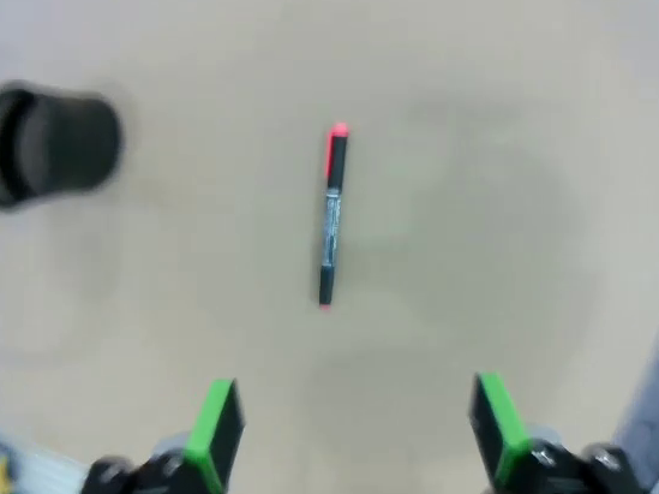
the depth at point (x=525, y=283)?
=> Its depth is about 327 mm.
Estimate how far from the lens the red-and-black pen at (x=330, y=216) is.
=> Around 316 mm.
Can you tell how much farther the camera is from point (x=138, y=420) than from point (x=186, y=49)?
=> Point (x=138, y=420) is farther by 66 mm.
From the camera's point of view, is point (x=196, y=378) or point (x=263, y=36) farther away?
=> The more distant is point (x=196, y=378).
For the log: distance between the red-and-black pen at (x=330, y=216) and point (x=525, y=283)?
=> Best guess: 165 mm.
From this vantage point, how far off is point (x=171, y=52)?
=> 304 mm from the camera.
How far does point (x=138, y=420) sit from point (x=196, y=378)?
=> Just about 87 mm.
